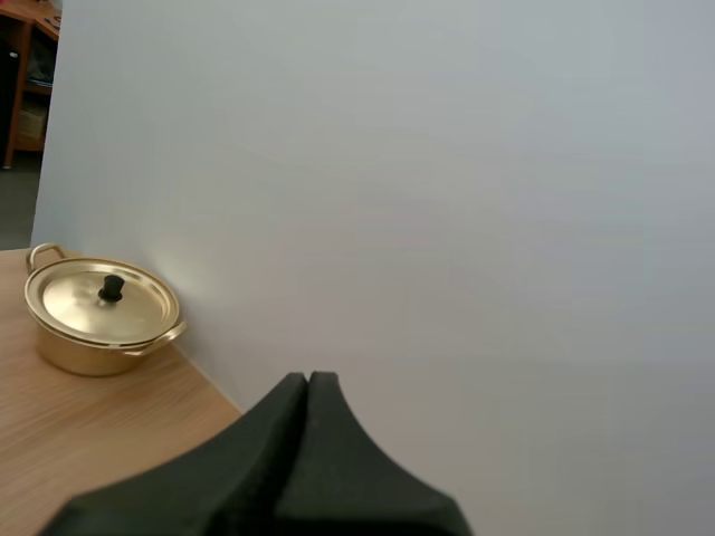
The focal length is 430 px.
- pixel <515, 369> depth value: 16.0 in
- true distance pixel <286, 347> to pixel <688, 239>: 16.3 in
- measured depth of pixel <494, 337>: 16.2 in
- viewer distance to pixel <688, 239>: 13.0 in
- distance from camera to pixel <286, 347>: 20.9 in
- pixel <676, 226> distance from lens: 13.1 in
- pixel <120, 471> depth: 17.4 in
- pixel <170, 175> depth estimate: 22.6 in
